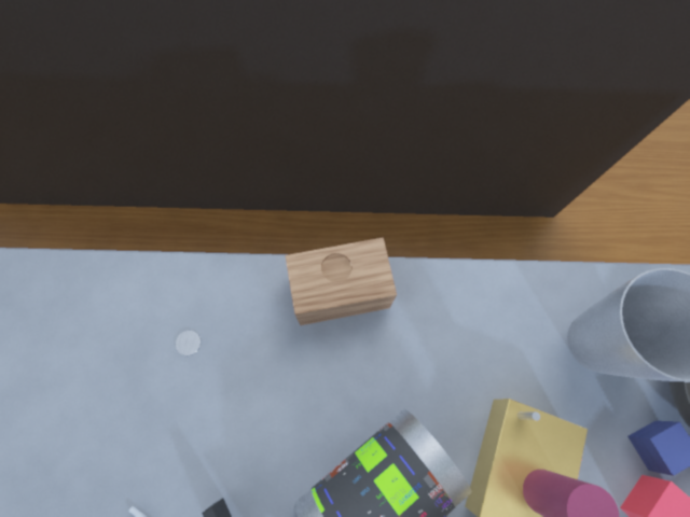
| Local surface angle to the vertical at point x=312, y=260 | 90° |
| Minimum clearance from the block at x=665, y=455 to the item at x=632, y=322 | 0.04 meters |
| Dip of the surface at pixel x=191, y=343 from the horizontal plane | 0° |
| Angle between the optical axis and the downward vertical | 18° |
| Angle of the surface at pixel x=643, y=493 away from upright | 0° |
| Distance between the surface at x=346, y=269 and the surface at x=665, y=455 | 0.27 meters |
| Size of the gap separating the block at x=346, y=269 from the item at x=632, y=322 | 0.14 meters |
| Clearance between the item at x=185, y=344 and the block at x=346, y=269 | 0.08 meters |
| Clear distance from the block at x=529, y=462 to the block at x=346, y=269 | 0.11 meters |
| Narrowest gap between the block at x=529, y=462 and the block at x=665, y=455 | 0.05 meters |
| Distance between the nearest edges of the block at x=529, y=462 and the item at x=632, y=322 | 0.05 meters |
